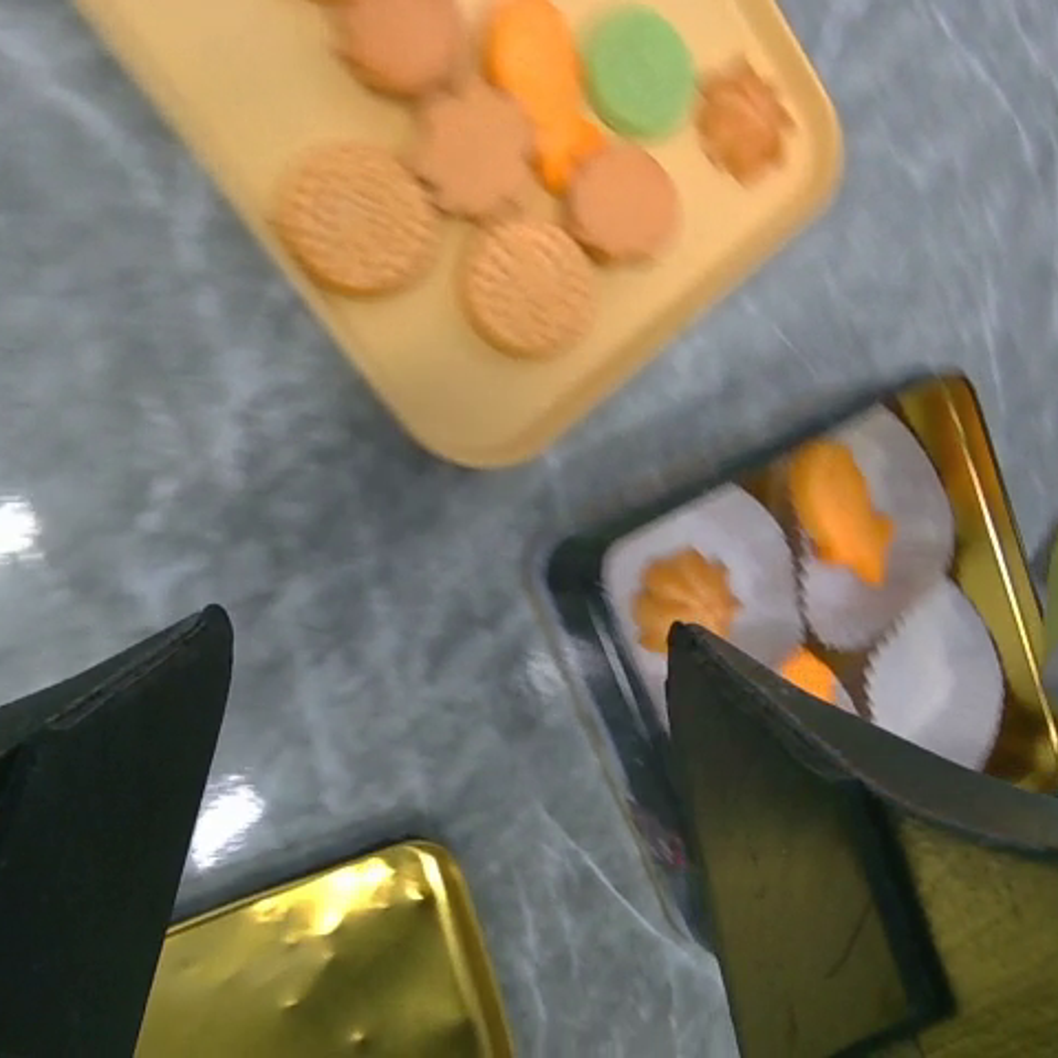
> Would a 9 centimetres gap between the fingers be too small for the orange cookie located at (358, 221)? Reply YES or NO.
NO.
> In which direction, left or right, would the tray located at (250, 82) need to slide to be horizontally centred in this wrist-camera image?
Right.
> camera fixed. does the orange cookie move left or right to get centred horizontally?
Right.
